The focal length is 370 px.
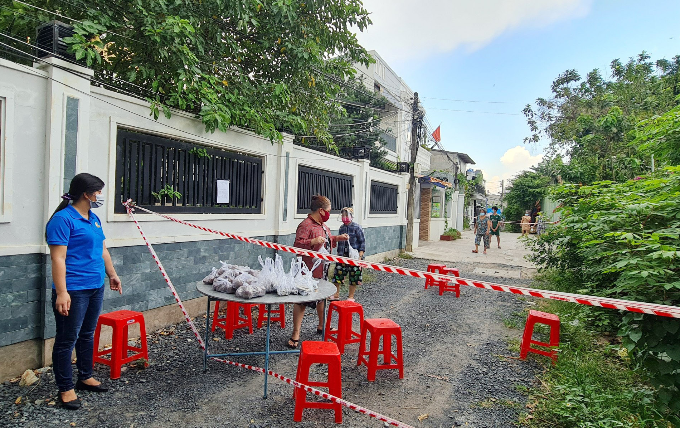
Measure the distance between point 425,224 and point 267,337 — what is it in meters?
15.5

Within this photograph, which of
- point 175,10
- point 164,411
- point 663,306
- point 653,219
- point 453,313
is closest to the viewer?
point 663,306

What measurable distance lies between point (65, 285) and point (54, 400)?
1076mm

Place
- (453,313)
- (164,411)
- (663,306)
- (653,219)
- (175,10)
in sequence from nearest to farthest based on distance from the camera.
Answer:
(663,306) < (164,411) < (653,219) < (175,10) < (453,313)

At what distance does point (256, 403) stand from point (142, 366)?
135 centimetres

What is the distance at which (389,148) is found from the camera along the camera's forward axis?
15.8 metres

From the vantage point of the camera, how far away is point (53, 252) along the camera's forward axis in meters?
2.76

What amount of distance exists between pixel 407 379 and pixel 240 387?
1656mm

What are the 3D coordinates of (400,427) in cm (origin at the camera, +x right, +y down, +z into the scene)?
(45, 159, 279)

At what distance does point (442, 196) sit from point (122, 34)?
16.6 metres

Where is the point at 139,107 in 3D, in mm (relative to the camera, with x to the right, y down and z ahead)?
(-2384, -1259, 4449)

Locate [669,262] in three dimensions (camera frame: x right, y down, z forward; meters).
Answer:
(2.51, 0.37, 2.85)

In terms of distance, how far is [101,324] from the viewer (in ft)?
12.0

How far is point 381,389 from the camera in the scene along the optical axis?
141 inches

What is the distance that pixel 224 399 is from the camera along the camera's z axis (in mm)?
3281

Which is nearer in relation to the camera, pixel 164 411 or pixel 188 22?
pixel 164 411

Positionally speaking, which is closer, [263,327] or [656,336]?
[656,336]

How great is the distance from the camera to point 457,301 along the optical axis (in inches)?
284

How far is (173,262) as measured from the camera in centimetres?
495

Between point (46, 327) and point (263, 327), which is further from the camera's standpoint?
point (263, 327)

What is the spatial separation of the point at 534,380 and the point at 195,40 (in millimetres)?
5379

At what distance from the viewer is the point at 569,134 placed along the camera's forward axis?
14.6m

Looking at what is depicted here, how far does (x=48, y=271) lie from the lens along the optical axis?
3545 millimetres
